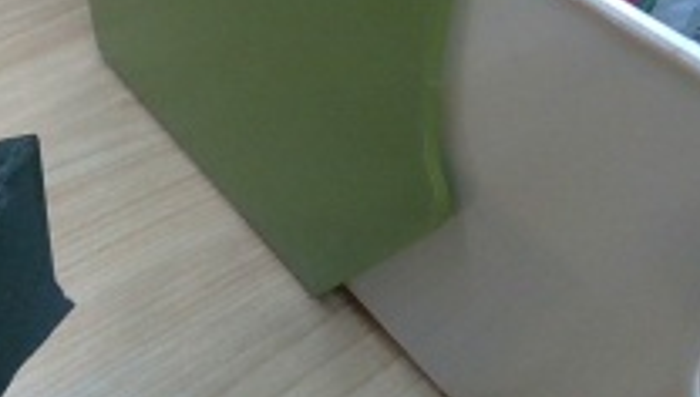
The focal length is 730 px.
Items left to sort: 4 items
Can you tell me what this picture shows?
A close view of a flat green item and a greyish-beige panel on a light wood-grain surface, with a dark angular object at the left edge.

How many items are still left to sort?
4 items

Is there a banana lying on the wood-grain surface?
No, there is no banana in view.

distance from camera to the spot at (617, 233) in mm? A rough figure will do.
about 93 millimeters

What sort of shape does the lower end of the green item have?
Angular, with a pointed corner

